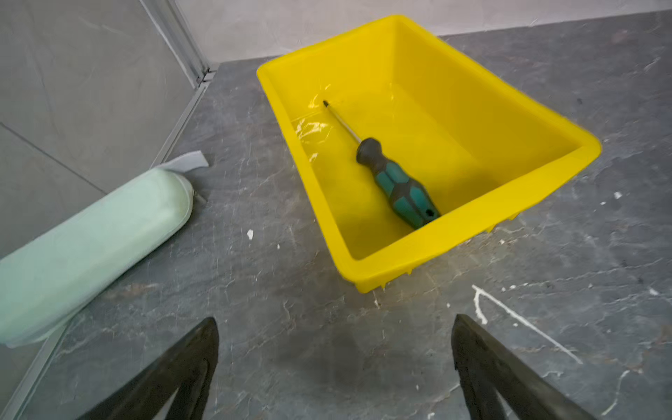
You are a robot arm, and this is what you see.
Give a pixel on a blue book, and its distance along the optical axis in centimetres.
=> no blue book visible
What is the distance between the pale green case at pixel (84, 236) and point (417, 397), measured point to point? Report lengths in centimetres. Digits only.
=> 30.1
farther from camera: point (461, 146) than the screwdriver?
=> yes
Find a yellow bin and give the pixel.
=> (436, 241)
